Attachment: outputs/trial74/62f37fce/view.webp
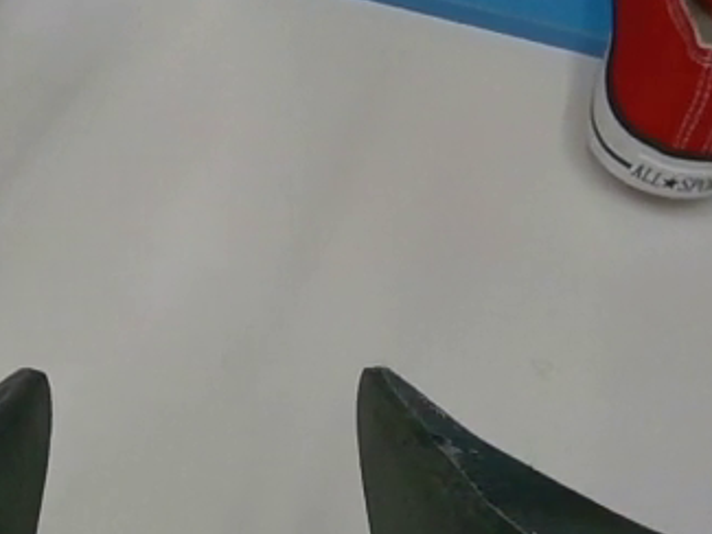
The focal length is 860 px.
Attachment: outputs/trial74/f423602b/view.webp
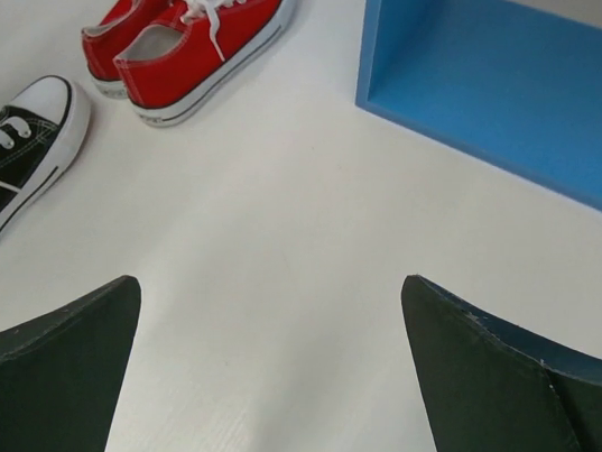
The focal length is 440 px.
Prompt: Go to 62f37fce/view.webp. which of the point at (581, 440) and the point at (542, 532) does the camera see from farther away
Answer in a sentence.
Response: From the camera's viewpoint, the farther of the point at (581, 440) and the point at (542, 532) is the point at (581, 440).

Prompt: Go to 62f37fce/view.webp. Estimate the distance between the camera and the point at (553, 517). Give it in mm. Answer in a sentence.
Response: From where the picture was taken, the point at (553, 517) is about 88 millimeters away.

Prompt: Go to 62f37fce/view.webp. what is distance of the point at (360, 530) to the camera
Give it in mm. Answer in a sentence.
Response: The camera sees the point at (360, 530) at a depth of 295 millimeters.

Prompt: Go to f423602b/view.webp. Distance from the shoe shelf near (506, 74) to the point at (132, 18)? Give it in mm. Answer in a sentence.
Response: The segment joining the point at (132, 18) and the shoe shelf near (506, 74) has a length of 356 millimeters.

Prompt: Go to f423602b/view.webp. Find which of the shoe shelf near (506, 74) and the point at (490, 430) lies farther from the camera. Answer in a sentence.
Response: Of the shoe shelf near (506, 74) and the point at (490, 430), the one with the larger depth is the shoe shelf near (506, 74).

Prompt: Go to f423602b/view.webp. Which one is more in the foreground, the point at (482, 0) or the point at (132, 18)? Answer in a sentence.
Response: Depth-wise, of the point at (482, 0) and the point at (132, 18), the nearer is the point at (132, 18).

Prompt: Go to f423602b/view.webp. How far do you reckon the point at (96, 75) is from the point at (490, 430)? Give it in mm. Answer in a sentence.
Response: In the real scene, the point at (96, 75) and the point at (490, 430) are separated by 447 millimeters, point to point.

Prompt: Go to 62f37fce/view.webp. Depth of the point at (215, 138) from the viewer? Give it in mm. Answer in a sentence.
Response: From the lens, the point at (215, 138) is about 392 millimeters away.

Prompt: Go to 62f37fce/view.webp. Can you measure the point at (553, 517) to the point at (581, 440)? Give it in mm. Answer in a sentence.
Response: distance from the point at (553, 517) to the point at (581, 440) is roughly 238 millimeters

